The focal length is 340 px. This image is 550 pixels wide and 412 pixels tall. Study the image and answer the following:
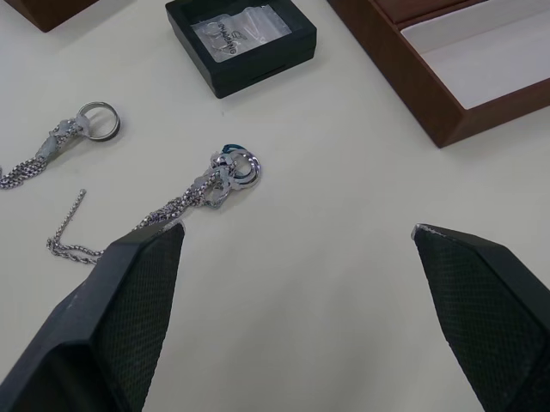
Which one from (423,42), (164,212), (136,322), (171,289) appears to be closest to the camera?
(136,322)

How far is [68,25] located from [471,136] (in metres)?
0.268

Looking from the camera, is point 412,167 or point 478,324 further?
point 412,167

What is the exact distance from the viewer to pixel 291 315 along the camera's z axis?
0.452ft

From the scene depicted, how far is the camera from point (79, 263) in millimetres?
156

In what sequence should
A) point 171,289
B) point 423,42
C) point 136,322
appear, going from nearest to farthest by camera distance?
point 136,322, point 171,289, point 423,42

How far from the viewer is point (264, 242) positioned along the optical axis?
0.516ft

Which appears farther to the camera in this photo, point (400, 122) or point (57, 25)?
point (57, 25)

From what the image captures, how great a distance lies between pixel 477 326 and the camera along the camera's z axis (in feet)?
0.237

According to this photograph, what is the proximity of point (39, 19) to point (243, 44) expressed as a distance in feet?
0.445

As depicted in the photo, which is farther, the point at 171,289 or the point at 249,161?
the point at 249,161

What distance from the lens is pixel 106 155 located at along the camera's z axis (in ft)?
0.591

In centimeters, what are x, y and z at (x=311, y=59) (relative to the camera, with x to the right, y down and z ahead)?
(2.3, -9.2, 20.9)

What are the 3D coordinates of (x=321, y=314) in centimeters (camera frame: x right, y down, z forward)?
(1.9, 4.4, 13.5)

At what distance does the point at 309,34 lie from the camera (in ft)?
0.637

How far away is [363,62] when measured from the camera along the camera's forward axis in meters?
0.207

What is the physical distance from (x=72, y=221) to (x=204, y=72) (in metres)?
0.109

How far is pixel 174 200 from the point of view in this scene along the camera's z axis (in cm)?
16.6

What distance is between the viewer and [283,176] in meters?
0.173

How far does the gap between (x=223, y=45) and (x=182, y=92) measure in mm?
41

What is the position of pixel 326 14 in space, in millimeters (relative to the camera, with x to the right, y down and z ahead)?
(36, -130, 226)

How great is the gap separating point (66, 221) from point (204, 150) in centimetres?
7.7

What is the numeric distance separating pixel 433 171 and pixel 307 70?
0.315 feet
